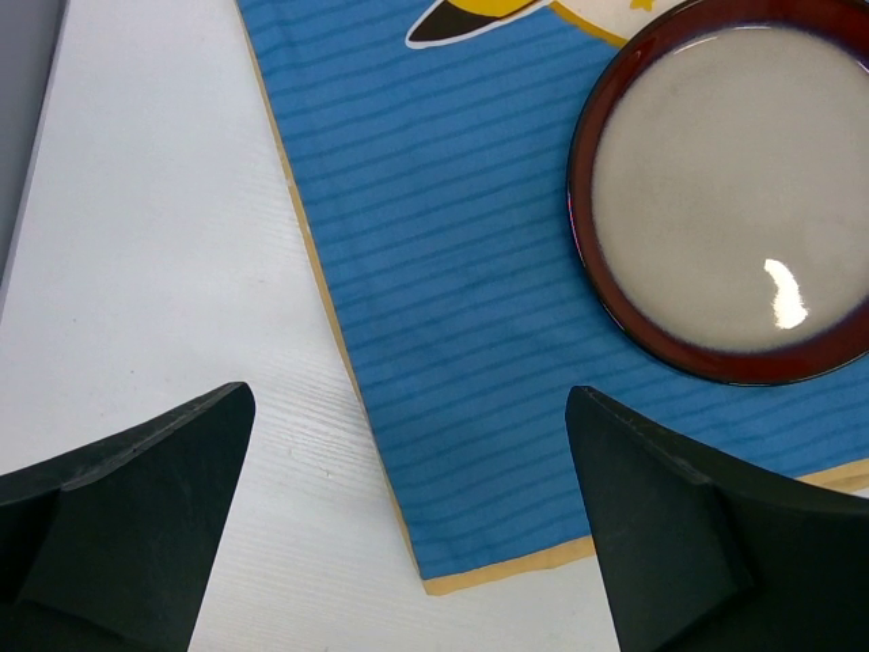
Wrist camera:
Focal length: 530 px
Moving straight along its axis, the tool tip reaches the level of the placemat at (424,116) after 18.7 centimeters.
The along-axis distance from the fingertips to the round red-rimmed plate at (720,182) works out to 16.0 centimeters.
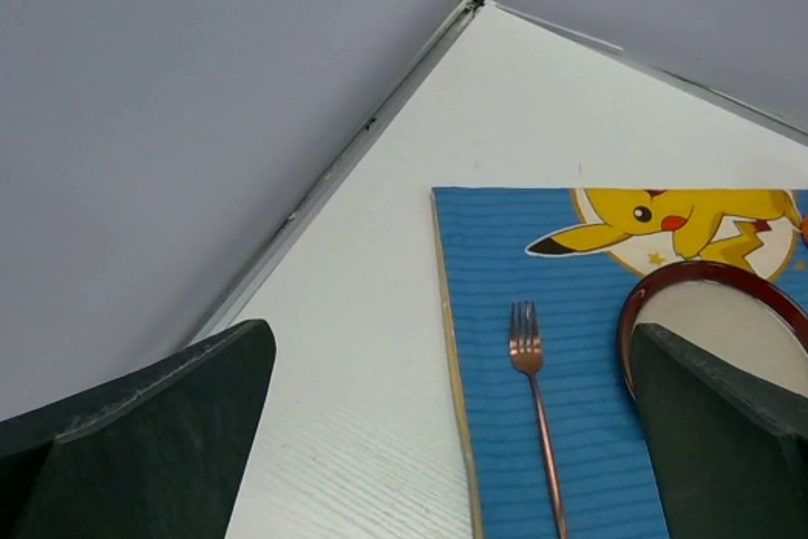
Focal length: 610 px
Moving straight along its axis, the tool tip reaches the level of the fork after 19.0 centimeters.
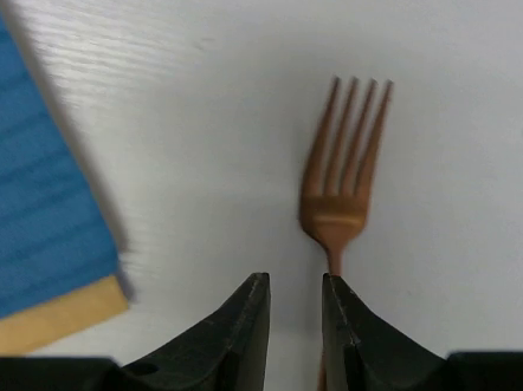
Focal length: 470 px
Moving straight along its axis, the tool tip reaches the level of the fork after 3.5 centimeters.
